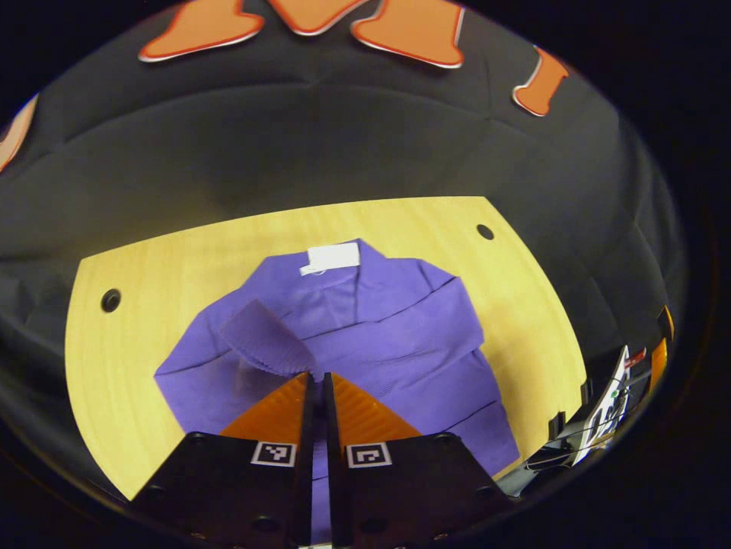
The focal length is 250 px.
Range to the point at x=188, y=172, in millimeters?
Somewhere near 277 mm.
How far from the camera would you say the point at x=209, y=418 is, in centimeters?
Estimated at 22.4 cm.
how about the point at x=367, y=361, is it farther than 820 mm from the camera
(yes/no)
no
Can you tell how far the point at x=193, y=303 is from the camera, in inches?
Around 13.0 in.
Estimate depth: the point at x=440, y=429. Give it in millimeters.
Roughly 292 mm.
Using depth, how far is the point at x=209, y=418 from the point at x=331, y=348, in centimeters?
Roughly 21.7 cm in a straight line.
